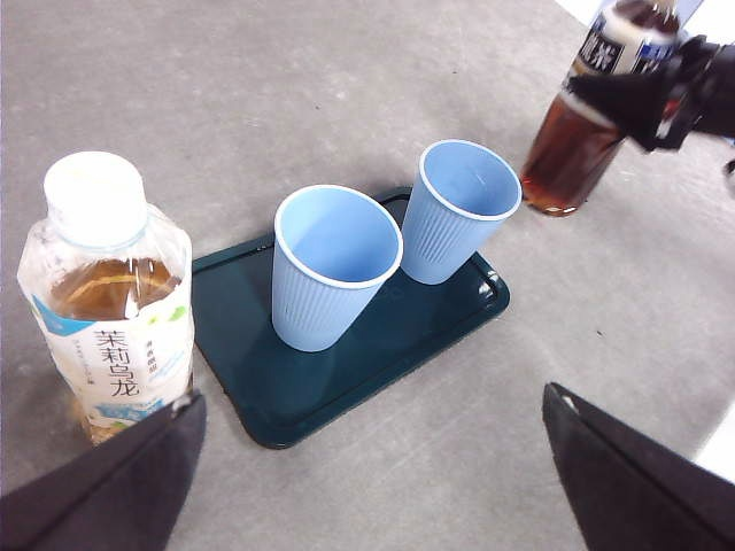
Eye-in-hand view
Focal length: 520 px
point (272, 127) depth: 0.533 m.
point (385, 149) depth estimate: 0.566 m.
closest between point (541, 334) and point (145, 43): Point (541, 334).
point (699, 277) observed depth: 0.593 m.
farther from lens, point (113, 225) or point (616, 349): Point (616, 349).
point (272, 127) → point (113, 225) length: 0.378 m.
